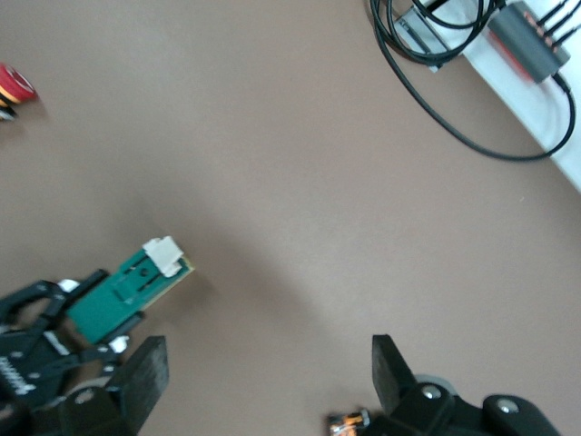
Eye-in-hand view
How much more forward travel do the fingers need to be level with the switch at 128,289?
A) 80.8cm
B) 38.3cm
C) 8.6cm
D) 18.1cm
D) 18.1cm
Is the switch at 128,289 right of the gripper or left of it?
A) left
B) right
A) left
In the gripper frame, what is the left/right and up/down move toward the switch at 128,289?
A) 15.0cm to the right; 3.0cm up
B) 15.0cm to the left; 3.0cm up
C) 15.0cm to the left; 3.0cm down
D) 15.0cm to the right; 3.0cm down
C) 15.0cm to the left; 3.0cm down
